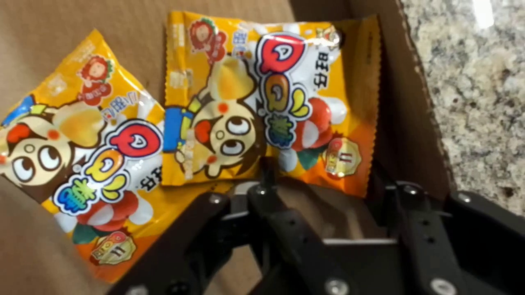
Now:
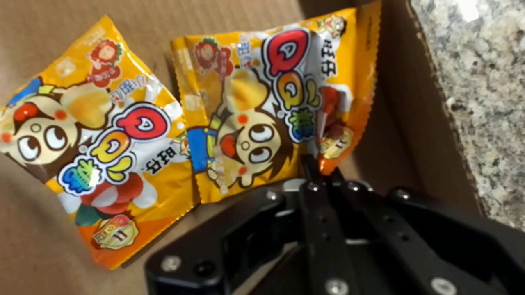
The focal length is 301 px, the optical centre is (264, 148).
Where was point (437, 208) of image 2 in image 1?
on the gripper
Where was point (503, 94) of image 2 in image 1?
[481, 134]
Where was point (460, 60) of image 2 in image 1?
[440, 97]
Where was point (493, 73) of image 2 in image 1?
[473, 112]
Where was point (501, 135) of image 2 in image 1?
[475, 175]
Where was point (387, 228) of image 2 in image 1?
on the gripper
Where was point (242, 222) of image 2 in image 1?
on the gripper
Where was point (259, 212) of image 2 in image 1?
on the gripper
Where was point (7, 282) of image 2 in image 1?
out of view
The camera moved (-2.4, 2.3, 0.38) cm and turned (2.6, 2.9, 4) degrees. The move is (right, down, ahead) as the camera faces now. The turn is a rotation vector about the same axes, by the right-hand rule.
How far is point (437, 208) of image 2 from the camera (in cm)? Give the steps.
In image 1: it moves with the camera, so can't triangulate
Depth by eye ≈ 11.2 cm
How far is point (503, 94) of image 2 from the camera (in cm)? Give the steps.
In image 1: (481, 134)
Lens distortion: small
Corrected for the turn = (481, 134) rotated by (-2.6, -2.9, -4) degrees = (457, 134)
Parallax in x = 457 - 503 = -46 px
Pixels from centre = 457 - 264 = 193 px
Depth = (focal length · move right - pixels from centre · move ahead) / parallax = (301 · (-2.4) - 193 · 0.38) / (-46) = (-722.4 - 73.34) / (-46) = -795.74 / (-46) = 17.3 cm
